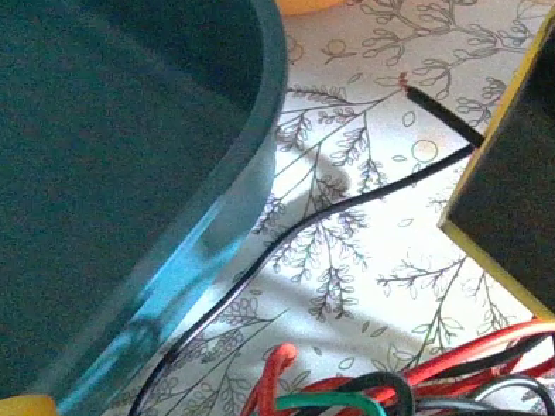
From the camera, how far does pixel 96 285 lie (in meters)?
0.183

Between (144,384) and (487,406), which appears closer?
(487,406)

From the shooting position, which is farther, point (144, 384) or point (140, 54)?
point (140, 54)

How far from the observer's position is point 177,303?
0.154 m

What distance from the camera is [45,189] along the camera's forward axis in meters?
0.199

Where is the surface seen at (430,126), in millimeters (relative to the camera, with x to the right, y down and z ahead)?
(55, -29, 193)

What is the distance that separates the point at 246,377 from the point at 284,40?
100mm

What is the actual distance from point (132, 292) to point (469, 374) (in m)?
0.096

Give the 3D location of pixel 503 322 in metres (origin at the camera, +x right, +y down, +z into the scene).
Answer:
(0.070, 0.036, 0.165)

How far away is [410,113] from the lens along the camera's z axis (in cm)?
19.6

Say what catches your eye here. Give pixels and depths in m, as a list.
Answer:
- dark teal tray (78, 133): 0.206 m

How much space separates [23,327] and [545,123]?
0.166m

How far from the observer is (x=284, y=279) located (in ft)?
0.589

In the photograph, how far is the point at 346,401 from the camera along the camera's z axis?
13.7cm

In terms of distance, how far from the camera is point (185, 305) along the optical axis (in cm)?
16.4

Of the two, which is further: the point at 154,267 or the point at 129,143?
the point at 129,143

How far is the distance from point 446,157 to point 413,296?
0.167 feet

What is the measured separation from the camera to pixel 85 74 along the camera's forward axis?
0.216 m
